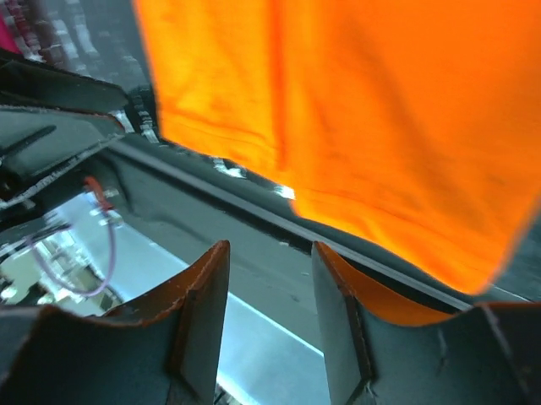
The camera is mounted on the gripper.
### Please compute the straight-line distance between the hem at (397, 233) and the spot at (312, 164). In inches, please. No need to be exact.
2 in

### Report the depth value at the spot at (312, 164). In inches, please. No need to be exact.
6 in

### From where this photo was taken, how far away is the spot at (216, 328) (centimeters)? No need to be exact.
12 cm

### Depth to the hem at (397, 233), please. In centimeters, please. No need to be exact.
16 cm

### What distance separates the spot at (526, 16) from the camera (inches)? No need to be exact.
4 in

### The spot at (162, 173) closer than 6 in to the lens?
no

